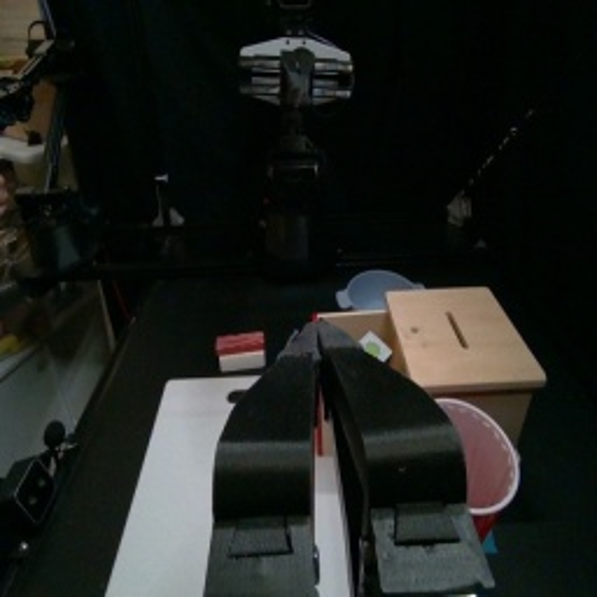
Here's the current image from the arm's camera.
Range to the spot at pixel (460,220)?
0.946 metres.
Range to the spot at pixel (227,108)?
0.828 metres.
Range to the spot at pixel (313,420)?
0.081 metres.
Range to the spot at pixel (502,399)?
0.411 metres.
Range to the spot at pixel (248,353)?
0.589 metres.
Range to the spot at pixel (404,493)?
0.070 metres.
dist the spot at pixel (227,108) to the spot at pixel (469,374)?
0.676 metres.
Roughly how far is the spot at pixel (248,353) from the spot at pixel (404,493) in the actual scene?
0.531 metres.
